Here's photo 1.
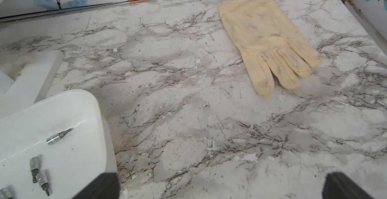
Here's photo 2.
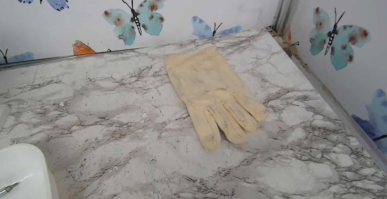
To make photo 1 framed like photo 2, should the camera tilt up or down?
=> Up
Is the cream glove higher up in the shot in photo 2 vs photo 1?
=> No
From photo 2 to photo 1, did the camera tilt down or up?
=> Down
